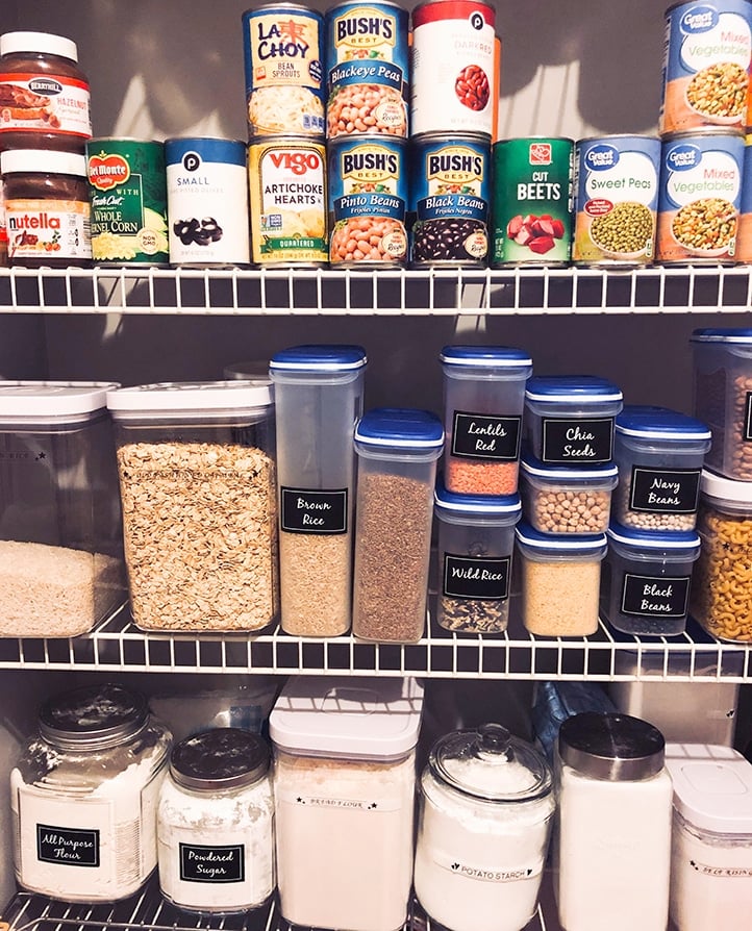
- How long would the canned good at (449, 200) be if I held it up to a ruler? Use a full sentence.
- Based on the photo, the length of the canned good at (449, 200) is estimated at 110 mm.
- The container with blue lid at (394, 522), length end to end? Use a full sentence.
- The maximum extent of the container with blue lid at (394, 522) is roughly 199 mm.
- What's the clear storage container at (317, 483)'s width? Use a full sentence.
- A grasp on the clear storage container at (317, 483) requires a jaw opening of about 66 mm.
- Could you tell me the width of the canned good at (449, 200)? Use a full sentence.
- The physical width of the canned good at (449, 200) comes out to 65 mm.
- Which object is bigger overall: the clear storage container at (317, 483) or the plastic lid at (348, 716)? Use a full sentence.
- Looking at the clear storage container at (317, 483) and the plastic lid at (348, 716), the one that is larger in reality is the clear storage container.
- will need to grip the container with blue lid at (394, 522), how wide is it
Use a full sentence.
- To grasp the container with blue lid at (394, 522), the gripper must open about 64 mm.
- Looking at the container with white lid at (199, 503), how wide is it? Use a full sentence.
- The real-world width of the container with white lid at (199, 503) is close to 129 mm.
